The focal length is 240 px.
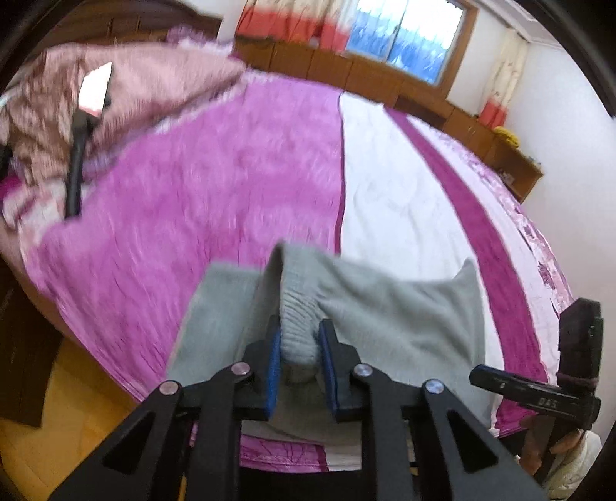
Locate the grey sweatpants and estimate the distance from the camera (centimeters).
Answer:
(389, 320), 18.5 centimeters

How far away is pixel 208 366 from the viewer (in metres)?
0.155

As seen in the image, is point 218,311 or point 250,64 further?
point 250,64

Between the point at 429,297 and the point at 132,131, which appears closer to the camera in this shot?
the point at 429,297

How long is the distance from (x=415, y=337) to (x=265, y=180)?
0.955 feet

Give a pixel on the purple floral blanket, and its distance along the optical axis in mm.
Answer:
(200, 193), 287 mm

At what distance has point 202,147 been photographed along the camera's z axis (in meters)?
0.373

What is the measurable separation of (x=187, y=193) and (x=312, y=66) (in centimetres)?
226.2

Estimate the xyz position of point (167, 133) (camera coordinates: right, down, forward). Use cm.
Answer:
(-27.6, -27.4, 38.8)

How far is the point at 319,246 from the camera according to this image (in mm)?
266

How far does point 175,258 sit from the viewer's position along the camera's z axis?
0.698 feet

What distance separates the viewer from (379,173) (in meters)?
0.458

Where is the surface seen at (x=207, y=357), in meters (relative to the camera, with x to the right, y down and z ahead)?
(-0.068, 0.071, 0.159)

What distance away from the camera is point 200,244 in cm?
23.4

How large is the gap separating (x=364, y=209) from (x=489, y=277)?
272 millimetres

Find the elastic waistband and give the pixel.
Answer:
[298, 328]

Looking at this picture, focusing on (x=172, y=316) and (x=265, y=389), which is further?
(x=172, y=316)

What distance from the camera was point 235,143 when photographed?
0.409m

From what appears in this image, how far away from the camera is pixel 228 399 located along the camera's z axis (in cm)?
6.1

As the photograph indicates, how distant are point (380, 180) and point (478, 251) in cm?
25.0
